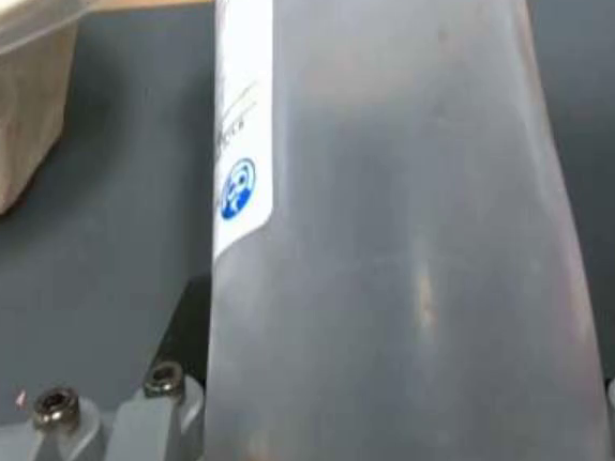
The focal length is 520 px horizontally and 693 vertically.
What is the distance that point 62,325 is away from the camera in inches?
5.79

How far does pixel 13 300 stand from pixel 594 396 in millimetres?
149

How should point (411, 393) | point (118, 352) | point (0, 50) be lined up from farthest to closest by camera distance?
point (118, 352) → point (0, 50) → point (411, 393)

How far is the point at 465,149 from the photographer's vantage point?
8.1cm

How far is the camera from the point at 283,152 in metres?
0.09

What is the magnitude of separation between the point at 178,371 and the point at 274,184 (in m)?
0.03

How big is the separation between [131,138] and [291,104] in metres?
0.12

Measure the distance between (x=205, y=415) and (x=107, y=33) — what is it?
0.18 metres

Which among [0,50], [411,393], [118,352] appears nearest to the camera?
[411,393]

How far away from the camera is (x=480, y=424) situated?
6.8cm

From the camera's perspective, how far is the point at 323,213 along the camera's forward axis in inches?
3.15

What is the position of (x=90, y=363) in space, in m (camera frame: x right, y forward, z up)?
(-0.057, 0.139, -0.026)

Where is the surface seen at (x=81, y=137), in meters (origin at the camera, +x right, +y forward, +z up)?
(-0.081, 0.194, 0.025)

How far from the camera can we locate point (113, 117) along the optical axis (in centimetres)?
20.0

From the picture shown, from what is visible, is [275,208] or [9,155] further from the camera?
[9,155]

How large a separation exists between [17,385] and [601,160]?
185mm

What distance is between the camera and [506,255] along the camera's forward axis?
7.8 centimetres

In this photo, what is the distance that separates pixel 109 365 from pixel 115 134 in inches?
3.09

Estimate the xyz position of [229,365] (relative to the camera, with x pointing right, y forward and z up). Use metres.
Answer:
(-0.012, 0.084, -0.016)

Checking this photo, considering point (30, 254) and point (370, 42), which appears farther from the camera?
point (30, 254)

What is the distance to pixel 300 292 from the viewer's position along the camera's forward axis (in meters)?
0.08

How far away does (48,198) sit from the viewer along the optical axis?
176mm

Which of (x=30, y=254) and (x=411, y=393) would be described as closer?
(x=411, y=393)
